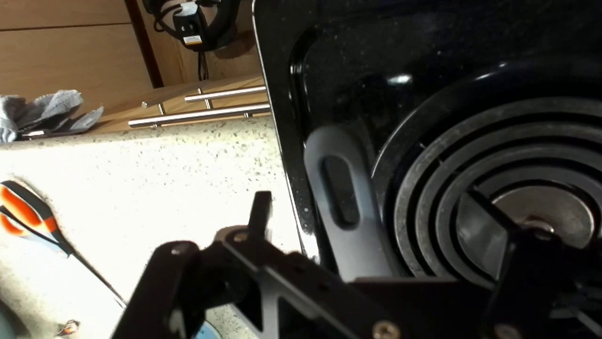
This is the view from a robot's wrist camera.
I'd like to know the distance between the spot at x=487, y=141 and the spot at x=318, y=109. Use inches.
roughly 3.7 in
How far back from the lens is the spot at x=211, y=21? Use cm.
Estimated at 84.3 cm.
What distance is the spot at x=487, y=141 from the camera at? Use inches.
About 7.0 in from the camera.
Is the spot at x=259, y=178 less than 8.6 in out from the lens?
no
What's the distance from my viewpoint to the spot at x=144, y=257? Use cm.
Close to 39.5 cm.
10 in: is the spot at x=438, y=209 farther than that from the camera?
no
